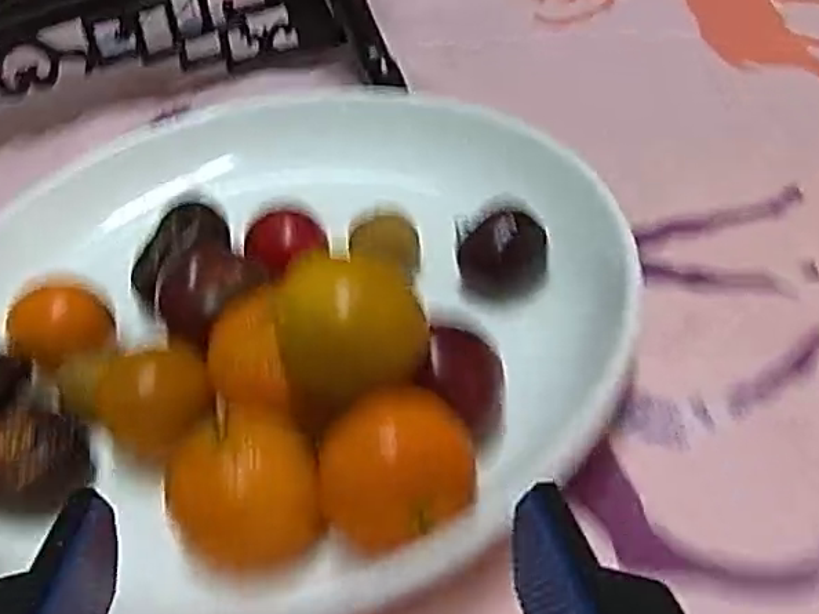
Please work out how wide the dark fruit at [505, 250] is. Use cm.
2.9 cm.
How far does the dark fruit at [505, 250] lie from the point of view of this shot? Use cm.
26.8 cm.
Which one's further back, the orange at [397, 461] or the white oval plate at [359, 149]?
The white oval plate.
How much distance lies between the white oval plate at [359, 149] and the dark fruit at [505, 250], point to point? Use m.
0.104 m.
